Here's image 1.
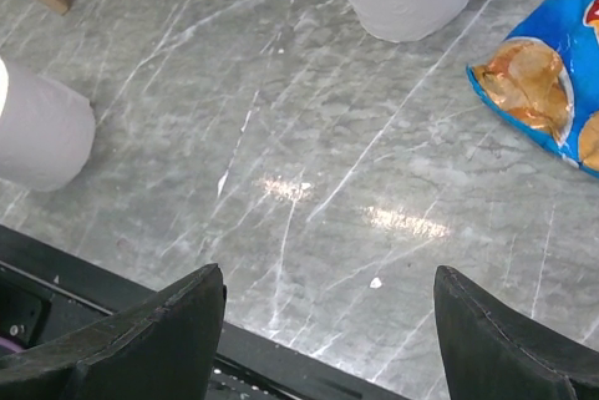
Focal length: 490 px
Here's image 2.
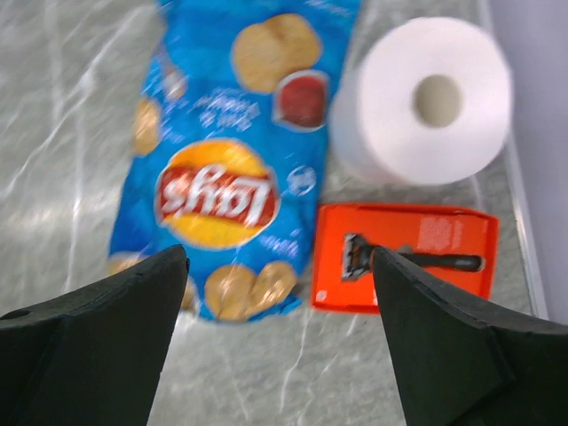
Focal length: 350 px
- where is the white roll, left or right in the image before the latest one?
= left
